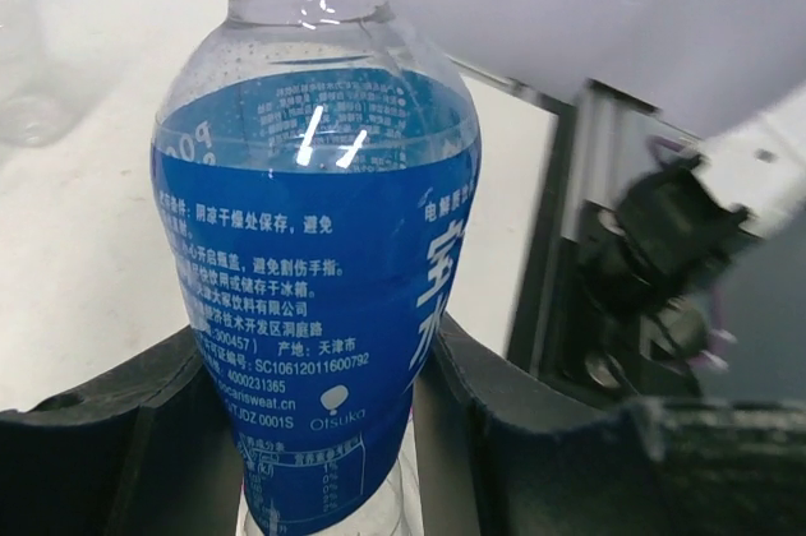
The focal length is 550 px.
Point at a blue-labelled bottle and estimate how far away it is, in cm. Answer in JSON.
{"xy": [317, 137], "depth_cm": 7.3}
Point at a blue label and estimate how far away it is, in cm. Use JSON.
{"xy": [317, 252], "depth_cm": 7.5}
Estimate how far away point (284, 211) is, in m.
0.072
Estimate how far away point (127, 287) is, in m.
0.394
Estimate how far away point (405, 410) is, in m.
0.106
